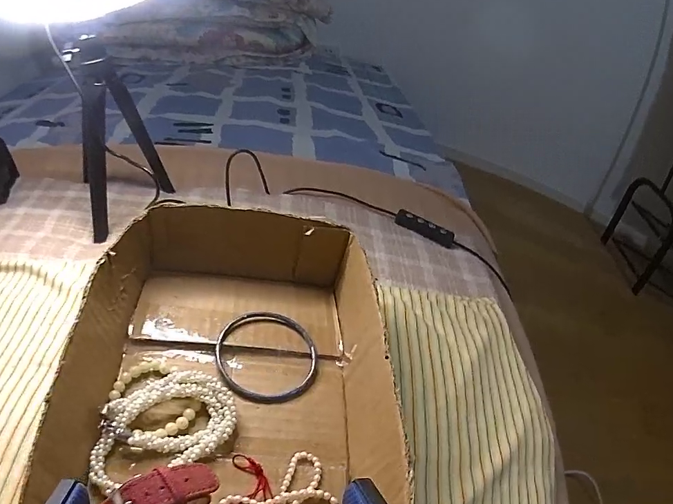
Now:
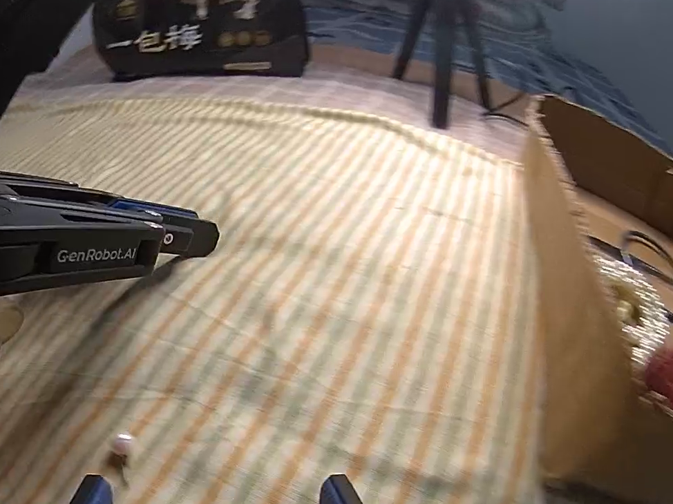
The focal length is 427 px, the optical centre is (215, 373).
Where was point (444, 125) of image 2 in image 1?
[102, 236]
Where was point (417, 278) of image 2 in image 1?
[2, 436]
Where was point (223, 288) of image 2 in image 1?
out of view
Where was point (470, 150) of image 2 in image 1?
hidden
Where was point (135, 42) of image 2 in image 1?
out of view
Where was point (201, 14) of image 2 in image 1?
out of view
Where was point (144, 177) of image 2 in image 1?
out of view
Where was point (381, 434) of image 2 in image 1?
out of view
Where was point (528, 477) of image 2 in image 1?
out of view
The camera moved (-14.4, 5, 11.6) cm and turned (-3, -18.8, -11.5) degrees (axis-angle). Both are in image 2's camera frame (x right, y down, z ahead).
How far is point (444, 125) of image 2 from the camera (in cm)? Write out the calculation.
Match in image 1: (102, 236)
Lens distortion: too large to triangulate
Depth by eye ≈ 27.1 cm
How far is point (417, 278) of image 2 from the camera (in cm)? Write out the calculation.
Match in image 1: (2, 436)
Lens distortion: too large to triangulate
Depth by eye ≈ 17.2 cm
